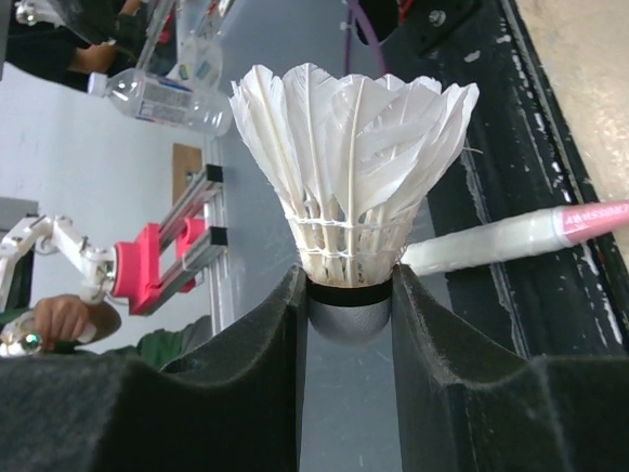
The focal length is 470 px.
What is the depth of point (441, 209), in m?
0.37
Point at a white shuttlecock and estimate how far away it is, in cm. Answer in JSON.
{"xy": [355, 139], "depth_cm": 11.2}
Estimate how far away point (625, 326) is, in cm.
26.4
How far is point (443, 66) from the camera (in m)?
0.39
